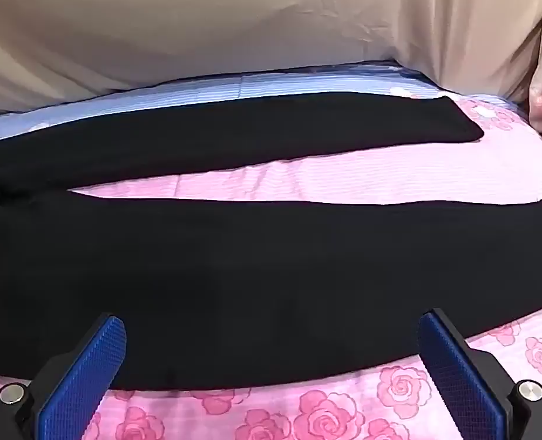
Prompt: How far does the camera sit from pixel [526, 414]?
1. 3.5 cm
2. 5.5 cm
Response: 2

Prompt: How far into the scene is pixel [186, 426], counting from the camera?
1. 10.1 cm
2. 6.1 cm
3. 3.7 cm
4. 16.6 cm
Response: 4

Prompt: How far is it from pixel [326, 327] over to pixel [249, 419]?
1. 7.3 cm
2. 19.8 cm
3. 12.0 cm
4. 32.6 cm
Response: 1

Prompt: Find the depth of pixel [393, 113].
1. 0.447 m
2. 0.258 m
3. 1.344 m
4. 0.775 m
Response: 1

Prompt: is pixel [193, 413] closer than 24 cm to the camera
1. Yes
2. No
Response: 1

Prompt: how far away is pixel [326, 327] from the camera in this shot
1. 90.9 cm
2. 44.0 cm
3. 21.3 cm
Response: 3

